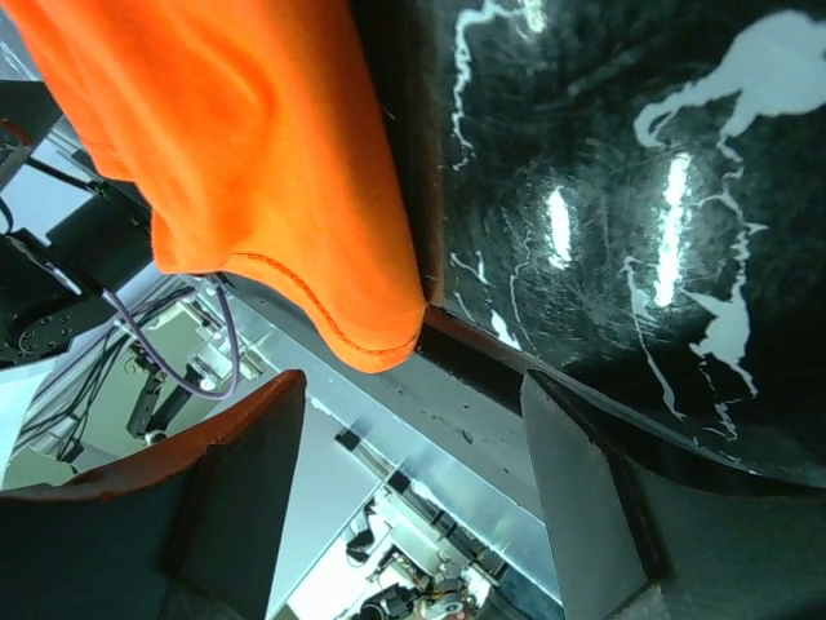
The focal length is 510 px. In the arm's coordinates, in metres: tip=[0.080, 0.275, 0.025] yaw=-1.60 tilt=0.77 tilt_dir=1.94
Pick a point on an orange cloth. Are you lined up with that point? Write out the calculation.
Orange cloth: at (236, 109)
Spot straight below the gripper: (468, 321)
Error right in the picture ≈ -0.052 m
Error up in the picture ≈ 0.067 m
Picture right, in the arm's axes = (cos(yaw), sin(yaw)) = (cos(-1.60), sin(-1.60)) = (-0.029, -1.000)
Picture up, in the arm's axes = (-sin(yaw), cos(yaw)) = (1.000, -0.029)
Move = error right × picture right + error up × picture up = -0.052 × (-0.029, -1.000) + 0.067 × (1.000, -0.029) = (0.069, 0.050) m
Target = tip + move = (0.080, 0.275) + (0.069, 0.050) = (0.149, 0.325) m
Length of the move = √(0.069² + 0.050²) = 0.085 m
Lined up (within 0.02 m)? 0.085 ≥ 0.02, so no
